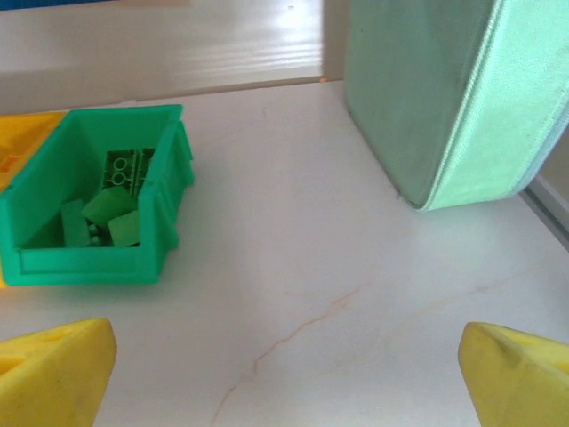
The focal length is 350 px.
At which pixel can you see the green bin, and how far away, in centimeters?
(98,262), 26.4 centimeters

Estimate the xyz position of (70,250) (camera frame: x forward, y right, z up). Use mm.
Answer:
(264, -161, -28)

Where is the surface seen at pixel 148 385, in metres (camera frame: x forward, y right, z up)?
(0.238, -0.092, -0.118)

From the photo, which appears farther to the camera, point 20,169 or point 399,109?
point 399,109

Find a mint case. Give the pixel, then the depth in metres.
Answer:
(427, 98), 0.286 metres

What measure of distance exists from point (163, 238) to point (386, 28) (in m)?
0.286

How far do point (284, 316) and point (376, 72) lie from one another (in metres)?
0.269

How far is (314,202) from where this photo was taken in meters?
0.356

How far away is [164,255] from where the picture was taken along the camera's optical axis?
0.993 feet

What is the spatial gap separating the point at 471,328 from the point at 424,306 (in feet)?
0.635

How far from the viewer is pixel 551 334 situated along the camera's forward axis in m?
0.249

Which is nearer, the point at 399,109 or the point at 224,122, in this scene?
the point at 399,109

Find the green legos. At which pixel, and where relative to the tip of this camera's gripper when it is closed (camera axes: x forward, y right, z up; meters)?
(111, 209), offset (0.211, -0.152, 0.037)

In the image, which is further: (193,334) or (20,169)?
(20,169)

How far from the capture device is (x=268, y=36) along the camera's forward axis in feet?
1.698

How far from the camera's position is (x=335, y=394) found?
22.8cm

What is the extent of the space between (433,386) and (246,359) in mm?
127

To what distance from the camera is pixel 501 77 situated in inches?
8.83

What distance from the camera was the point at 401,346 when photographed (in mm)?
248

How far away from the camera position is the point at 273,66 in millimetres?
550
